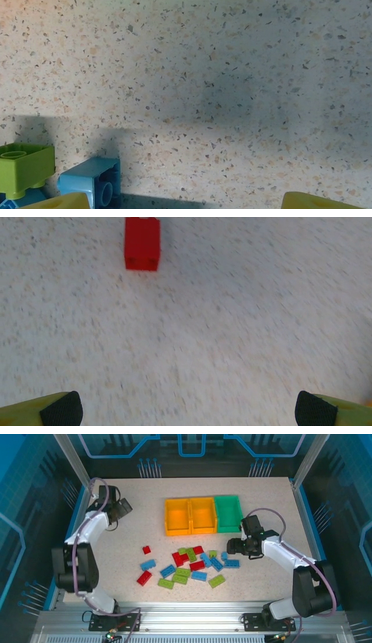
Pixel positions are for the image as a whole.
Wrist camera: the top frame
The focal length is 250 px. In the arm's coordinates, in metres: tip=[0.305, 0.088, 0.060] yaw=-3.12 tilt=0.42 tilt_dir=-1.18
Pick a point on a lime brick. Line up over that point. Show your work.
Lime brick: at (15, 167)
Where the gripper would land: (198, 166)
Gap right in the picture: about -0.095 m
Gap up in the picture: about 0.004 m
Picture right, in the arm's axes = (cos(yaw), sin(yaw)) = (cos(-3.12), sin(-3.12)) = (-1.000, -0.022)
Picture up, in the arm's axes = (-sin(yaw), cos(yaw)) = (0.022, -1.000)
Move = gap right * picture right + gap up * picture up = -0.095 * (-1.000, -0.022) + 0.004 * (0.022, -1.000) = (0.095, -0.002) m
New position = tip + move = (0.305, 0.088) + (0.095, -0.002) = (0.400, 0.086) m
Distance to move = sqrt(0.095^2 + (-0.002)^2) = 0.095 m
Already lined up (within 0.02 m)? 0.095 >= 0.02, so no
